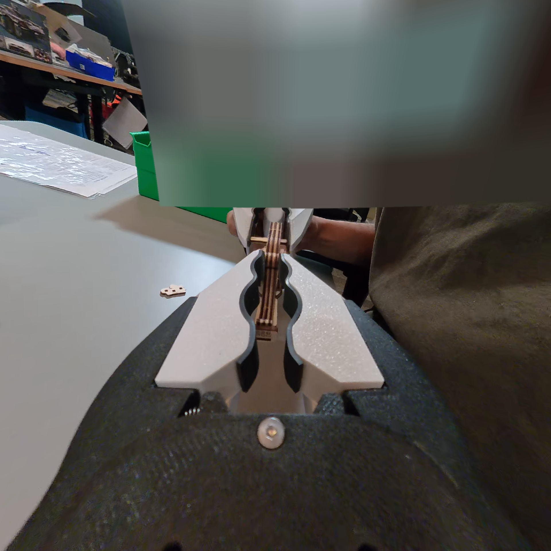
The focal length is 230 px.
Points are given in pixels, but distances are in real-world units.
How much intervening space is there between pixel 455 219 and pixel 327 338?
20.0 centimetres

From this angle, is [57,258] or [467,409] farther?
[57,258]

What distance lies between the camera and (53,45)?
1886 millimetres

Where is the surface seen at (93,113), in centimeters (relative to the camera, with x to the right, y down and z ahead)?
(-193.4, -172.1, 245.2)

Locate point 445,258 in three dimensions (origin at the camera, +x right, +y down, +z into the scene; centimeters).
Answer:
(14.1, -1.4, 19.1)

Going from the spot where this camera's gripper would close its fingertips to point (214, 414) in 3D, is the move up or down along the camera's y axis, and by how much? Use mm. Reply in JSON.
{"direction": "down", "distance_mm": 48}

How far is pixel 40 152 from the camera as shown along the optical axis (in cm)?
43.7

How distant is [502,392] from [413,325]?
73 mm

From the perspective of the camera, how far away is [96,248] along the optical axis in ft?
0.928

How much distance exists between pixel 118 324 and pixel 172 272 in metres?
0.095

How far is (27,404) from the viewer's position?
14.8cm

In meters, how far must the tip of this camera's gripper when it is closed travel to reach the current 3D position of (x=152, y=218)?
0.319

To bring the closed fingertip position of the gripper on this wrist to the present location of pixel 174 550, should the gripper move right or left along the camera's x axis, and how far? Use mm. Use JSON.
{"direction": "left", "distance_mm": 17}

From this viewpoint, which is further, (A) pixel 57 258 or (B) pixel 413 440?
(A) pixel 57 258

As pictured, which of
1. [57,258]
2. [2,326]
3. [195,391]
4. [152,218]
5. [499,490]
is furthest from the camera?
[152,218]

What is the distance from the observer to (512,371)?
12.2 centimetres

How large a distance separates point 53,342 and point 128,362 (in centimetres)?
17.6

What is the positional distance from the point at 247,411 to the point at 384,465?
0.553 ft

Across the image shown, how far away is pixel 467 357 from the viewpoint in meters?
0.144

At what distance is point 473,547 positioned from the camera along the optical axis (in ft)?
0.121

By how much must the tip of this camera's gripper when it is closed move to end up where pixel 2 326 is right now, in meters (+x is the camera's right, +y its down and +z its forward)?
(-0.211, 0.054, 0.027)

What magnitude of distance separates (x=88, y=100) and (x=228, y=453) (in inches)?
133.32

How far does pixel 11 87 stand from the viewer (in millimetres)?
1732

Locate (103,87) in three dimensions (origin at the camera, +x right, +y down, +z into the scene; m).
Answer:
(-1.585, -1.728, 2.127)

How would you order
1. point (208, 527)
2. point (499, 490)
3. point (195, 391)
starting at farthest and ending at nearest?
point (499, 490)
point (195, 391)
point (208, 527)

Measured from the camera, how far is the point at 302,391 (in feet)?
0.248
